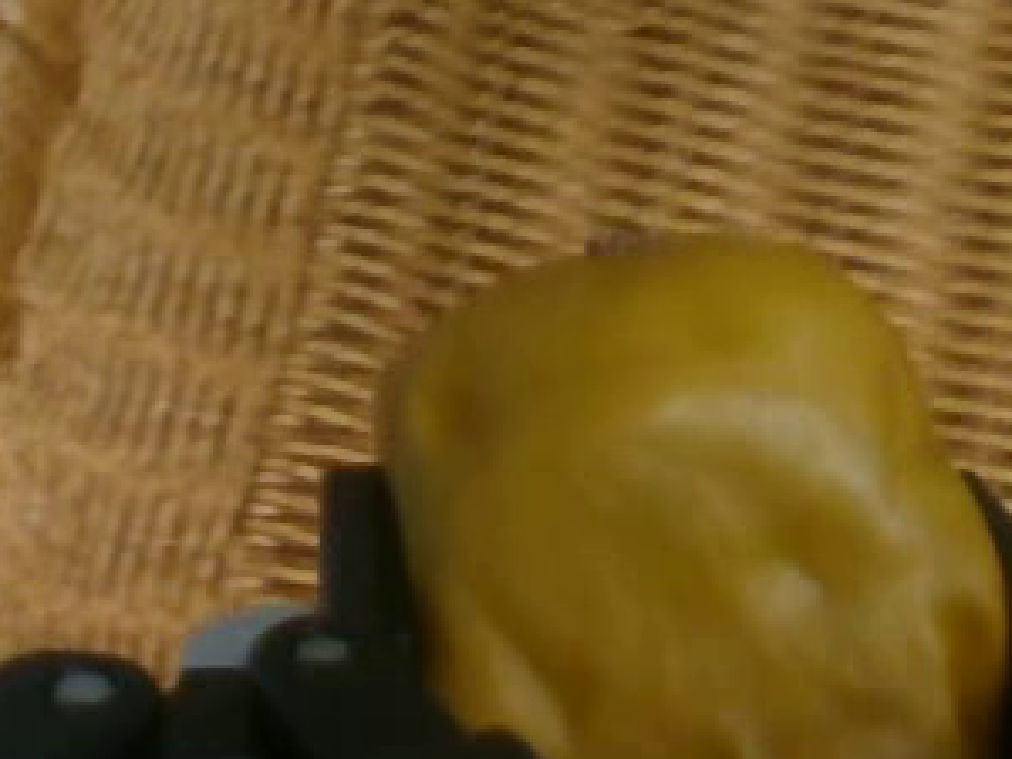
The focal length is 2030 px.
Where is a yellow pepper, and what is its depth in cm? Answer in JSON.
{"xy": [699, 558], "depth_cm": 14.9}
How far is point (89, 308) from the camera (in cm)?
35.6
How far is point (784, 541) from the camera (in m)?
0.15
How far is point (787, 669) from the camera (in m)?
0.15
